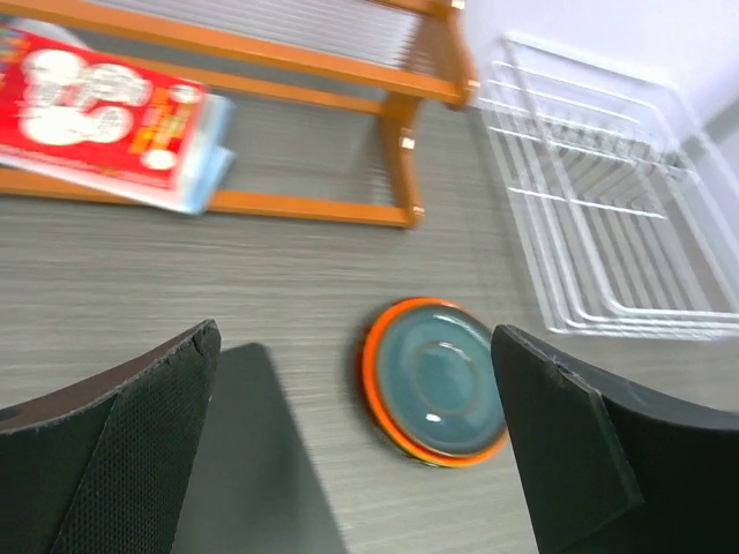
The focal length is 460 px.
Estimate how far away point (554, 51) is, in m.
0.611
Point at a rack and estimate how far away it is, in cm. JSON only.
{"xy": [621, 191], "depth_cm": 70.0}
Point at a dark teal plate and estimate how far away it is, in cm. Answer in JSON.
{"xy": [437, 387], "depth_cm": 39.5}
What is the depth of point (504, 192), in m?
0.603
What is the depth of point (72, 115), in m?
0.393
